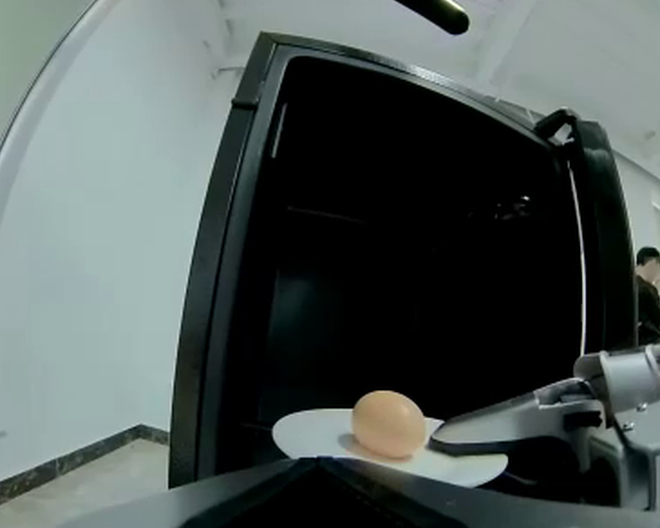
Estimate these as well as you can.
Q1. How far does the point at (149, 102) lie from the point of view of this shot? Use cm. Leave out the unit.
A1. 118.0

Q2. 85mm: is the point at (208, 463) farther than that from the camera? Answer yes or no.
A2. Yes

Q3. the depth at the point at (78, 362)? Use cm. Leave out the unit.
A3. 81.7

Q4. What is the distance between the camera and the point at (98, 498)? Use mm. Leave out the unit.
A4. 571

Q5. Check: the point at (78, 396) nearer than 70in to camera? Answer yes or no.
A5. Yes

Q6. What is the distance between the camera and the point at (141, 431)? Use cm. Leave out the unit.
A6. 111.8

